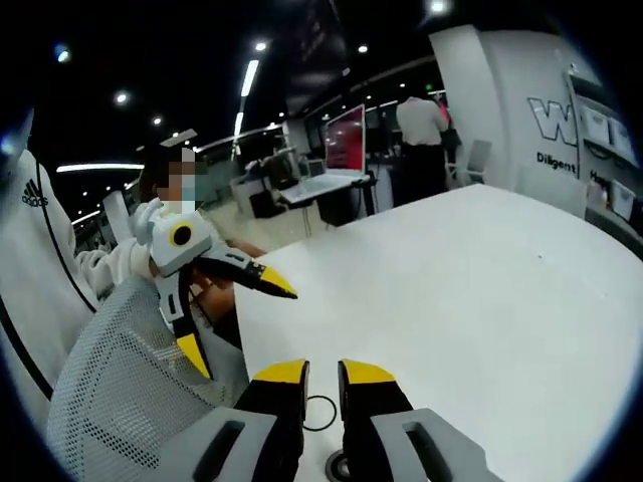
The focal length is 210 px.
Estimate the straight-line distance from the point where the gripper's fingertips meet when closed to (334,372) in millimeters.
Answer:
126

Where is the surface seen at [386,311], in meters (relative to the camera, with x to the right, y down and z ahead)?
(0.091, 0.083, 0.295)

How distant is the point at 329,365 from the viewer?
0.772 ft

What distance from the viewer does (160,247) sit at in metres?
0.171

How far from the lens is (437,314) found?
26.4 cm

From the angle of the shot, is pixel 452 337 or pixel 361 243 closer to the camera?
pixel 452 337

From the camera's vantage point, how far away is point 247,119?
12.581ft

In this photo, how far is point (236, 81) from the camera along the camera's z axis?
2.539 metres

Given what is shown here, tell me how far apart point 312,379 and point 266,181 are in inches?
154.24

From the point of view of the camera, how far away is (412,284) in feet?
1.092

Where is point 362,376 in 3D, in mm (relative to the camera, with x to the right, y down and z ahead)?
(17, 55, 85)

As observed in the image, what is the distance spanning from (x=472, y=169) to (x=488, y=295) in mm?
2176

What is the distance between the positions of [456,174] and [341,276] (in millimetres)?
2334

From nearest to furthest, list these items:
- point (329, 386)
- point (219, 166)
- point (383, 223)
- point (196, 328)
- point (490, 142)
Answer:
1. point (196, 328)
2. point (329, 386)
3. point (383, 223)
4. point (490, 142)
5. point (219, 166)

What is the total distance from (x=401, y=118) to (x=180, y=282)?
193.8 centimetres

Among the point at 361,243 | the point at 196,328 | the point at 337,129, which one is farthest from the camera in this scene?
the point at 337,129

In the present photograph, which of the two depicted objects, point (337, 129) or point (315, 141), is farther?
point (315, 141)

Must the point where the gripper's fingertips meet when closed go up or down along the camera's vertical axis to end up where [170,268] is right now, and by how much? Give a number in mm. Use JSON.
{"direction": "up", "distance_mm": 46}

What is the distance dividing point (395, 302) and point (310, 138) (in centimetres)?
488.6

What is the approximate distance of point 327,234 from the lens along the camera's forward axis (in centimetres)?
58.3

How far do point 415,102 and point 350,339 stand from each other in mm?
1863

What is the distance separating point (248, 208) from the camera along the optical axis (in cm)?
367.9

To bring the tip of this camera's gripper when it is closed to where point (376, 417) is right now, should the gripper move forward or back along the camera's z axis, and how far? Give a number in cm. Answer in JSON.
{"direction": "back", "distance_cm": 7.2}

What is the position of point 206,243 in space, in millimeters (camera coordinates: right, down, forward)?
(-140, -14, 224)

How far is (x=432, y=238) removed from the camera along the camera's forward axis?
17.92 inches

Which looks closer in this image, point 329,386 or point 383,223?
point 329,386

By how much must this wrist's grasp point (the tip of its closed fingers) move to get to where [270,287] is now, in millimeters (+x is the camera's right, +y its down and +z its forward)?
(-64, -25, 105)
